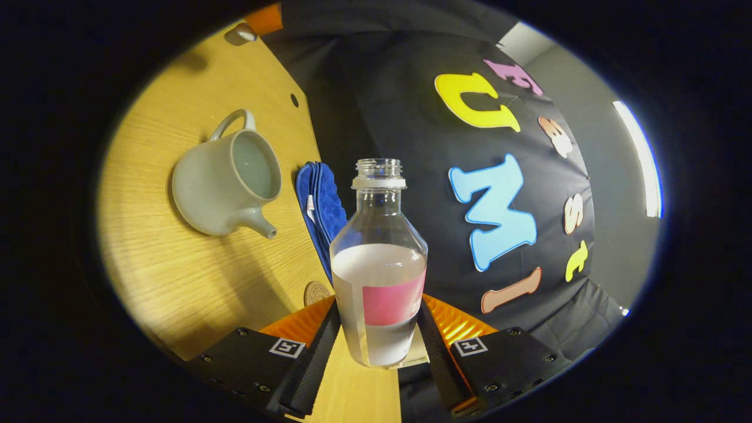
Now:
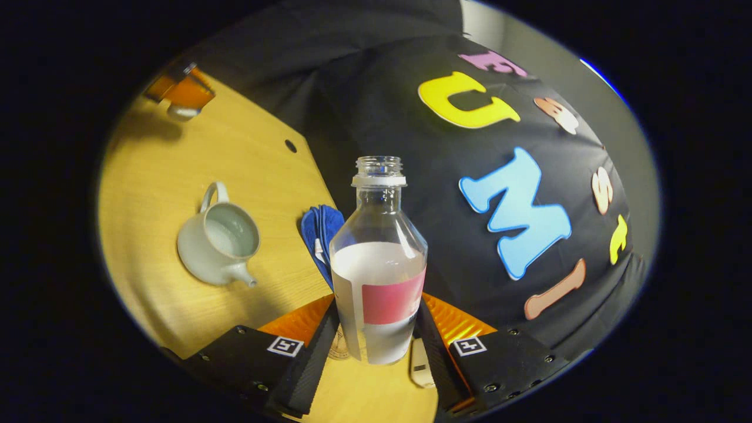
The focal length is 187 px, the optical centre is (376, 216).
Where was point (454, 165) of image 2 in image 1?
[449, 154]
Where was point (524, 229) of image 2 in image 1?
[496, 227]
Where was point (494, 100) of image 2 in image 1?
[503, 108]
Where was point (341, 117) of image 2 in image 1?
[349, 84]
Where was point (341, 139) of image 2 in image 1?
[345, 107]
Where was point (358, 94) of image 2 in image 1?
[372, 64]
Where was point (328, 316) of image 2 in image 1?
on the gripper
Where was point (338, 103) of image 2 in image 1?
[349, 69]
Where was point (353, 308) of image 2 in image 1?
on the gripper
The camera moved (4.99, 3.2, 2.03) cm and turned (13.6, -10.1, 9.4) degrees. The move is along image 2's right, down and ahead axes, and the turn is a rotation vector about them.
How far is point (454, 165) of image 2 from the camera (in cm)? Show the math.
Same point in image 1: (449, 154)
Lens distortion: too large to triangulate
Depth by eye ≈ 38.5 cm
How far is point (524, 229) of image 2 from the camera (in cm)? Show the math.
Same point in image 1: (496, 227)
Lens distortion: too large to triangulate
Depth by eye ≈ 33.1 cm
